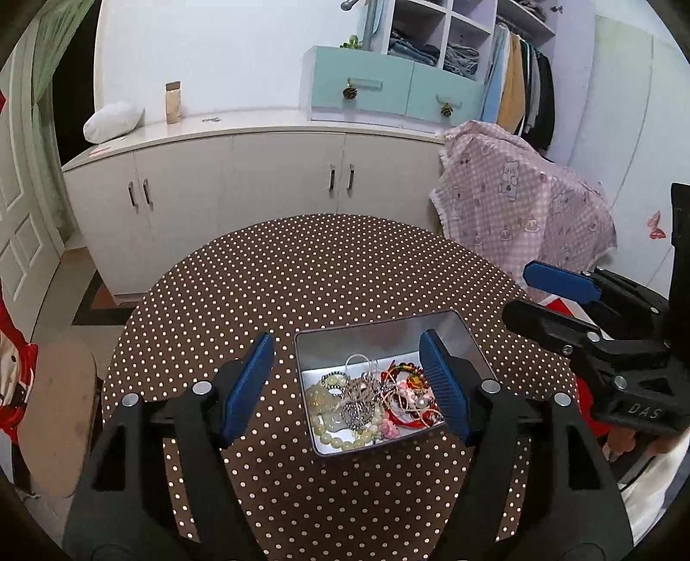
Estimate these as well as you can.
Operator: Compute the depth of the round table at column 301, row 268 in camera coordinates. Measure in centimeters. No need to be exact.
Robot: The round table at column 301, row 268 has a depth from the camera of 34 centimeters.
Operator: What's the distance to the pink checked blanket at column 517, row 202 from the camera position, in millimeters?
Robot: The depth of the pink checked blanket at column 517, row 202 is 707 millimeters.
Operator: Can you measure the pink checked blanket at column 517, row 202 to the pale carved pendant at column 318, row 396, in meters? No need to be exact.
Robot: The pale carved pendant at column 318, row 396 lies at a distance from the pink checked blanket at column 517, row 202 of about 0.82 meters.
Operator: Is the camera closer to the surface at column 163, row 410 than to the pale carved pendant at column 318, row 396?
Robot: Yep
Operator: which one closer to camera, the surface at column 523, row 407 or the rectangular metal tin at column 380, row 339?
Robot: The surface at column 523, row 407 and the rectangular metal tin at column 380, row 339 differ in depth, and the closer of them is the surface at column 523, row 407.
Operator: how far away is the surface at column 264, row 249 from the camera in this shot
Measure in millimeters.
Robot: The surface at column 264, row 249 sits 360 millimeters from the camera.
